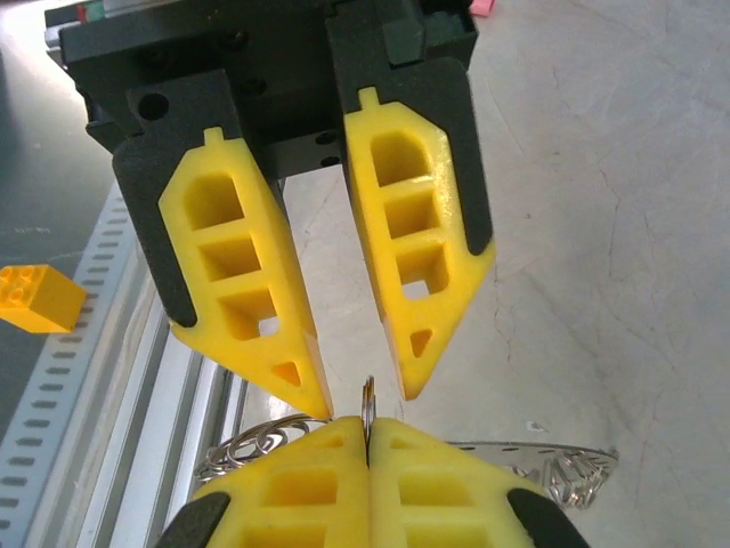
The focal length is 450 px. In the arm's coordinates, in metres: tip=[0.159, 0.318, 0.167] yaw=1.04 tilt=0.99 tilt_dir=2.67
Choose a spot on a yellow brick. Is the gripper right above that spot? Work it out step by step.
Yellow brick: pixel (41, 301)
Spot straight below the gripper: (395, 499)
Offset right in the picture ~ -0.215 m
Offset up in the picture ~ 0.110 m
Picture right, in the arm's axes = (cos(yaw), sin(yaw)) = (cos(1.04), sin(1.04)) = (0.506, 0.862)
Picture up, in the arm's axes = (-sin(yaw), cos(yaw)) = (-0.862, 0.506)
Move = offset right * picture right + offset up * picture up = -0.215 * (0.506, 0.862) + 0.110 * (-0.862, 0.506) = (-0.204, -0.130) m
Target = tip + move = (0.159, 0.318) + (-0.204, -0.130) = (-0.045, 0.188) m
Distance to move = sqrt((-0.204)**2 + (-0.130)**2) = 0.242 m
Lined up (within 0.02 m)? 0.242 >= 0.02, so no
